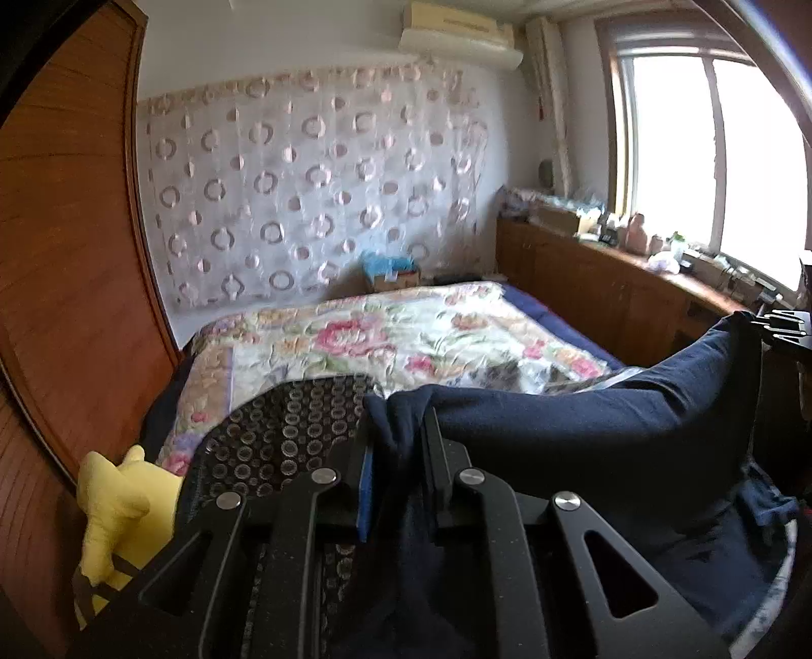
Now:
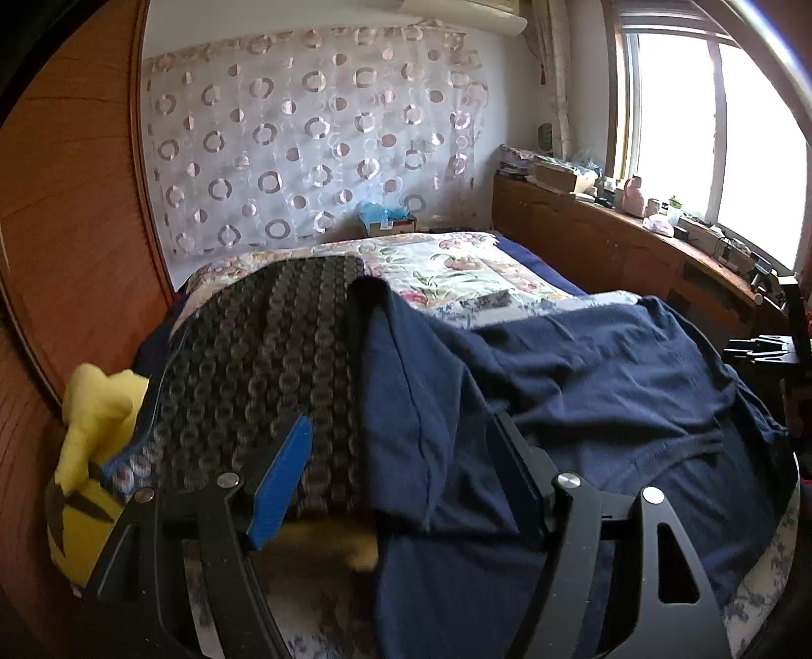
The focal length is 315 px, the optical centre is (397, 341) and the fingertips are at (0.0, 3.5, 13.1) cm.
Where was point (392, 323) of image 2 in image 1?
[418, 477]
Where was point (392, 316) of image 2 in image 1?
[416, 469]
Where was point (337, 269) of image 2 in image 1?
[346, 396]
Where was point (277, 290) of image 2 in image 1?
[289, 420]
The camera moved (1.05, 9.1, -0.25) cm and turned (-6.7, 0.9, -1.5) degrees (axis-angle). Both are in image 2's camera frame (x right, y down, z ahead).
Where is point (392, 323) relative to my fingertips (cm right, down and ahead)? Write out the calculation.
In image 1: (418, 477)
Lens distortion: too large to triangulate
Depth ≈ 22.9 cm
Right of the camera = (x - centre x) · depth / focal length = (392 - 397) · 22.9 / 315 = -0.4 cm
Down from the camera = (y - centre y) · depth / focal length = (323 - 341) · 22.9 / 315 = -1.3 cm
Offset = (right, down, depth) - fingertips = (-0.4, -1.3, 22.9) - (0.0, 3.5, 13.1) = (-0.4, -4.8, 9.8) cm
Between the fingers? no
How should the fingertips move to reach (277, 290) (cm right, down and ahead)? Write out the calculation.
In image 1: (289, 420)
Lens distortion: too large to triangulate
Depth ≈ 28.0 cm
Right of the camera ≈ -11.4 cm
Down from the camera ≈ -4.9 cm
Offset = (right, down, depth) - fingertips = (-11.4, -4.9, 28.0) - (0.0, 3.5, 13.1) = (-11.4, -8.4, 14.9) cm
Between the fingers? no
